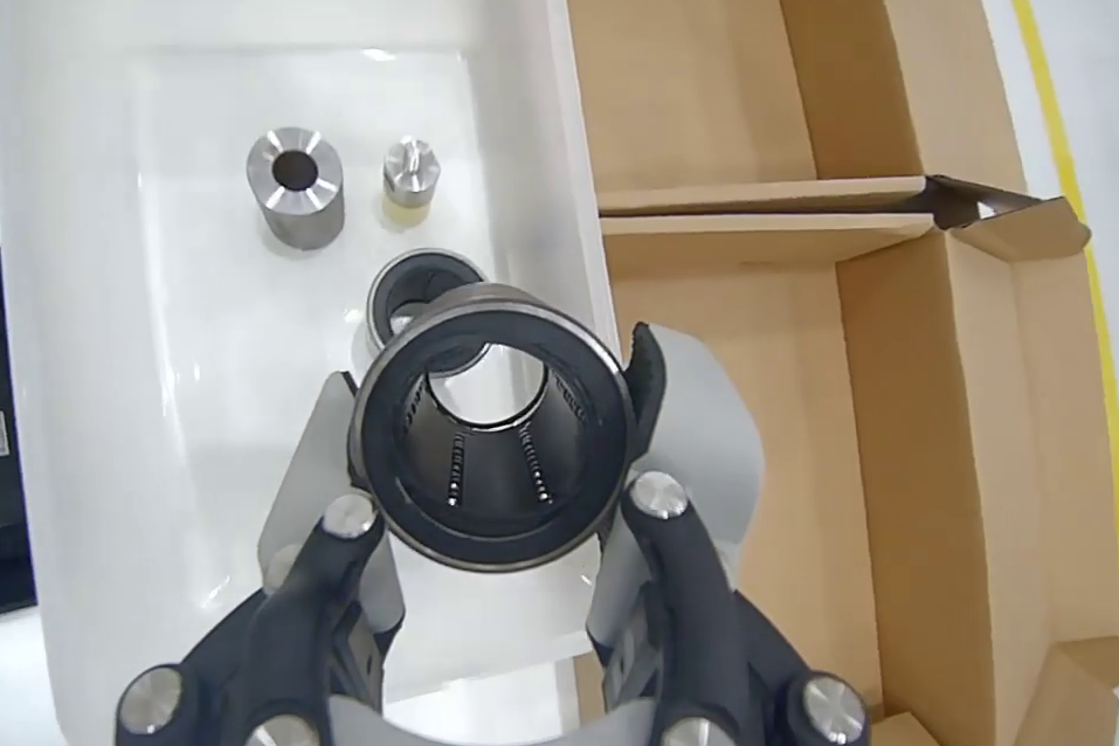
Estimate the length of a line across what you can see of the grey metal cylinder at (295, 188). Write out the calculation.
Real size ≈ 3.6 cm
Edge pixels: (259, 204), (342, 169)
Size in pixels = √((342 - 259)² + (204 - 169)²) = 90 px
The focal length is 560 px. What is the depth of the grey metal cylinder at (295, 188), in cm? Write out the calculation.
Depth = focal length · real size / size in pixels = 560 · 3.6 / 90 = 22.4 cm
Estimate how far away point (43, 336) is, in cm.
17.2
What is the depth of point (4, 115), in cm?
16.7
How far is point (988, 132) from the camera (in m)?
0.42
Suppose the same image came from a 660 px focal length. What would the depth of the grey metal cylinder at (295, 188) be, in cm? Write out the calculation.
Depth = focal length · real size / size in pixels = 660 · 3.6 / 90 = 26.4 cm
